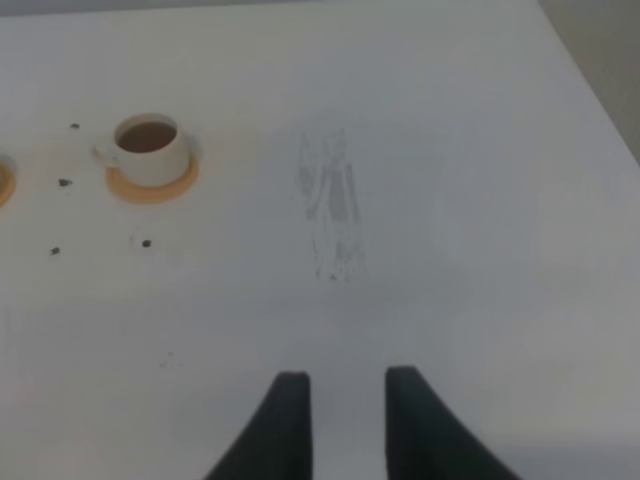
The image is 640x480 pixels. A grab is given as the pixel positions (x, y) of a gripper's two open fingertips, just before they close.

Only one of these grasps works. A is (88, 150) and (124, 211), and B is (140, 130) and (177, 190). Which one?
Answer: B

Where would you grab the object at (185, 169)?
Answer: [[101, 178], [204, 145]]

